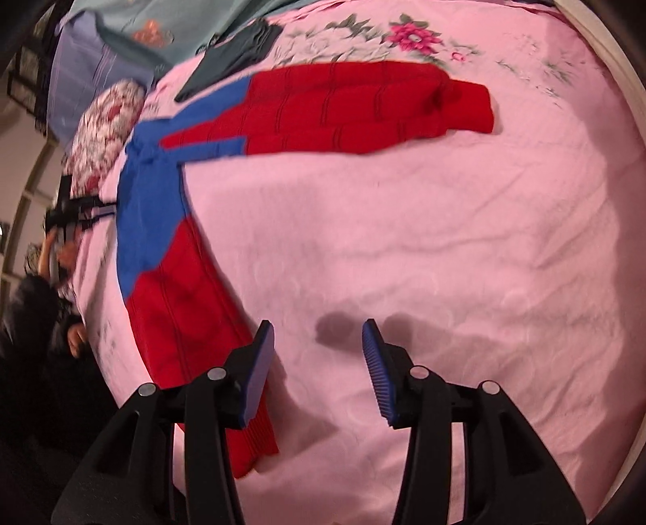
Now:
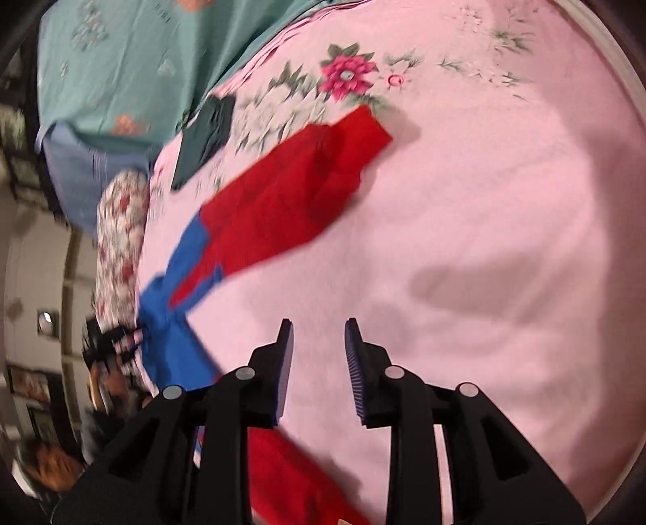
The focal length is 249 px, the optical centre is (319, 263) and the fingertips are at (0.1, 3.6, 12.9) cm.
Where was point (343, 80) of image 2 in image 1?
[411, 39]
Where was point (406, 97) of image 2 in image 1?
[468, 71]
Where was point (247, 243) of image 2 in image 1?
[300, 126]
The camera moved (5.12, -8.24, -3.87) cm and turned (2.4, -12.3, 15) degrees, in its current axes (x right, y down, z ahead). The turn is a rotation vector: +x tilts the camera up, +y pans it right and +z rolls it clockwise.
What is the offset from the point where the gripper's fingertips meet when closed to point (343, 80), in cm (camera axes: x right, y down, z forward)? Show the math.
Match in image 1: (411, 39)
Lens distortion: too large to triangulate
Estimated depth ≈ 22.4 cm
Right of the camera ≈ 2.6 cm
Down from the camera ≈ -20.7 cm
Offset = (right, down, depth) - fingertips = (2.6, -20.7, 22.4) - (0.1, 3.6, 12.9) = (2.5, -24.3, 9.5) cm
Would the fingertips close on that exact spot? no
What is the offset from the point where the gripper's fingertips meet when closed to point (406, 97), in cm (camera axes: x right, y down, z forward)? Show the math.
Match in image 1: (468, 71)
Lens distortion: too large to triangulate
Estimated depth ≈ 18.3 cm
Right of the camera ≈ 8.1 cm
Down from the camera ≈ -15.4 cm
Offset = (right, down, depth) - fingertips = (8.1, -15.4, 18.3) - (0.1, 3.6, 12.9) = (8.0, -19.0, 5.4) cm
Would the fingertips close on that exact spot? no
